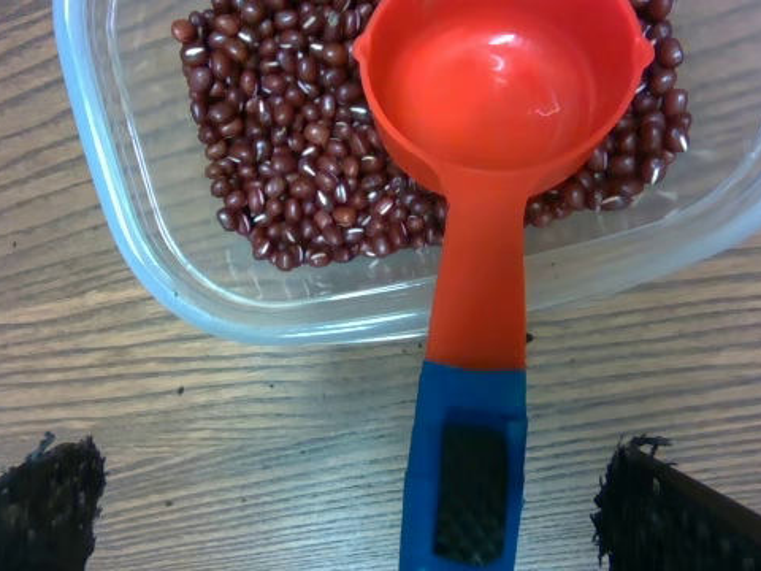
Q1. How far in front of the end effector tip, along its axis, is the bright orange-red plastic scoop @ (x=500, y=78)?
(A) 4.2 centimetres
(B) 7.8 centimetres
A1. B

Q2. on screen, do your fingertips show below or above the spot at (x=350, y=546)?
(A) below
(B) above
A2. B

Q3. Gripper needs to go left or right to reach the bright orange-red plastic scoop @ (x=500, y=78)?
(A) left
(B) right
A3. B

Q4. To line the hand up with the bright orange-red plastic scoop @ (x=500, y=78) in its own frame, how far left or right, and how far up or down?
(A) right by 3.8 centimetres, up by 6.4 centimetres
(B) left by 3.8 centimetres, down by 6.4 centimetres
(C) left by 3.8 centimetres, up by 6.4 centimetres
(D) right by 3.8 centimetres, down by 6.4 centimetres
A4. A

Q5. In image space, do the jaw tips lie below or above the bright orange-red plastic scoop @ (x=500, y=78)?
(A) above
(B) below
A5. B

